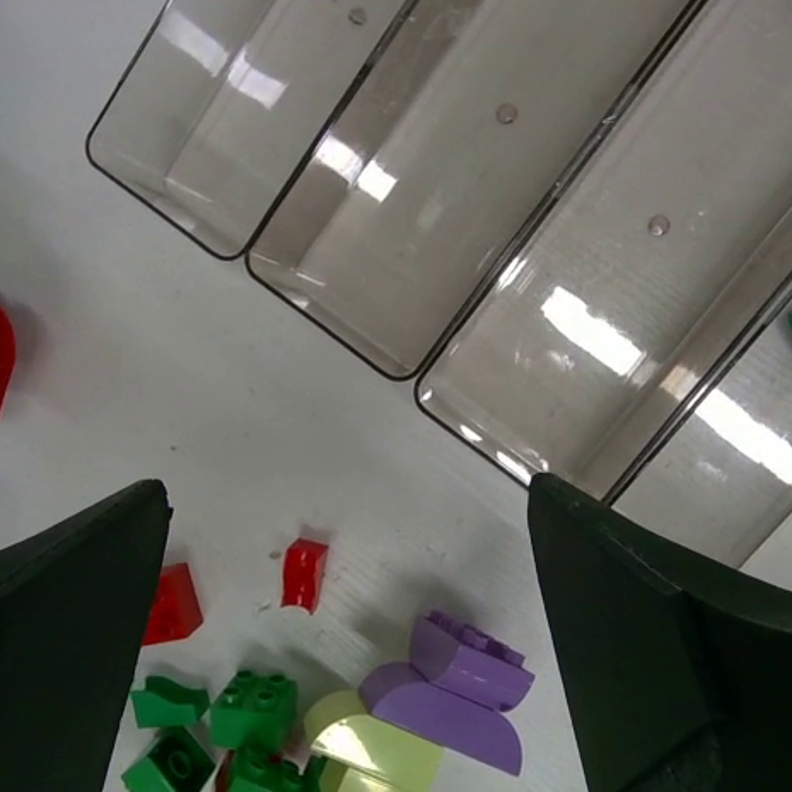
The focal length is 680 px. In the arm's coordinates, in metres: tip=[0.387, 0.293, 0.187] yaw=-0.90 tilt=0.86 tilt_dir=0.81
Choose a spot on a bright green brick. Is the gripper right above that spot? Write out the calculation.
Bright green brick: at (255, 707)
Going straight down, the gripper lands at: (416, 437)
Error right in the picture ≈ -0.071 m
Error up in the picture ≈ -0.120 m
Picture right, in the arm's axes = (cos(yaw), sin(yaw)) = (cos(-0.90), sin(-0.90)) = (0.622, -0.783)
Picture up, in the arm's axes = (-sin(yaw), cos(yaw)) = (0.783, 0.622)
Move = error right × picture right + error up × picture up = -0.071 × (0.622, -0.783) + (-0.120) × (0.783, 0.622) = (-0.138, -0.019) m
Target = tip + move = (0.387, 0.293) + (-0.138, -0.019) = (0.249, 0.274) m
Distance to move = √((-0.138)² + (-0.019)²) = 0.139 m
Lined up (within 0.02 m)? 0.139 ≥ 0.02, so no
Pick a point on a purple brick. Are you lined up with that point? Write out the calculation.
Purple brick: at (395, 693)
Going straight down, the gripper lands at: (416, 437)
Error right in the picture ≈ -0.003 m
Error up in the picture ≈ -0.092 m
Picture right, in the arm's axes = (cos(yaw), sin(yaw)) = (cos(-0.90), sin(-0.90)) = (0.622, -0.783)
Picture up, in the arm's axes = (-sin(yaw), cos(yaw)) = (0.783, 0.622)
Move = error right × picture right + error up × picture up = -0.003 × (0.622, -0.783) + (-0.092) × (0.783, 0.622) = (-0.074, -0.055) m
Target = tip + move = (0.387, 0.293) + (-0.074, -0.055) = (0.313, 0.238) m
Distance to move = √((-0.074)² + (-0.055)²) = 0.092 m
Lined up (within 0.02 m)? 0.092 ≥ 0.02, so no
